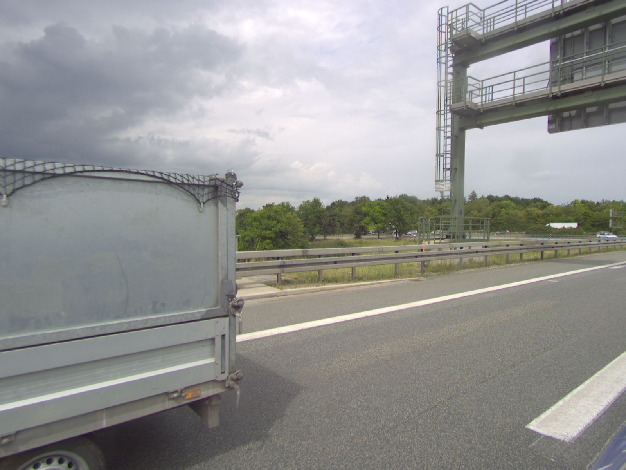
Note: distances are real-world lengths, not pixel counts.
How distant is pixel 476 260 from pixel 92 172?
701 inches

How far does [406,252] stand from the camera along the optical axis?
12504 millimetres

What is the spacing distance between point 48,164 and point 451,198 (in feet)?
58.1

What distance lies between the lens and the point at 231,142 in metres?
2.45

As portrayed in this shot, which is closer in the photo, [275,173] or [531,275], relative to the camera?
[275,173]

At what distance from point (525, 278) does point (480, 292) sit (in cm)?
352

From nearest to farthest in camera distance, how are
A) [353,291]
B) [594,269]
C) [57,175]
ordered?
[57,175], [353,291], [594,269]

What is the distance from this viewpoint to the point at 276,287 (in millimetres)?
9158

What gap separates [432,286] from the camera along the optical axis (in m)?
10.0

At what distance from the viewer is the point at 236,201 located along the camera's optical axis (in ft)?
7.98

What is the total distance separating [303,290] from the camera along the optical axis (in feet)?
30.5

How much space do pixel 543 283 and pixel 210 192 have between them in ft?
35.8

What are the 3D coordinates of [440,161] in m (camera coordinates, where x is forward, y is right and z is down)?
(16.78, 5.61, -3.09)

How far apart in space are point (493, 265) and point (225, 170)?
51.4 ft

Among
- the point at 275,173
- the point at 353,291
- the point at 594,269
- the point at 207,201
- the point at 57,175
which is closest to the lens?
the point at 57,175

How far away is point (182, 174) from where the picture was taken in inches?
86.7

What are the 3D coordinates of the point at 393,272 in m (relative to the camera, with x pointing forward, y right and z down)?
(12.76, 2.69, 1.19)

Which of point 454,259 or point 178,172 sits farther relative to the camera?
point 454,259

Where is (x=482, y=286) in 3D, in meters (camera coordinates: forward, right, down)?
(9.91, 4.41, 1.29)

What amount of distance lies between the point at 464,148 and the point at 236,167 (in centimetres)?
1734

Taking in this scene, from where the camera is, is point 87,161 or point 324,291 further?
point 324,291

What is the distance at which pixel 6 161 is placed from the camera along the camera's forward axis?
66.7 inches

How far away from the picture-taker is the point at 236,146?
2426 mm
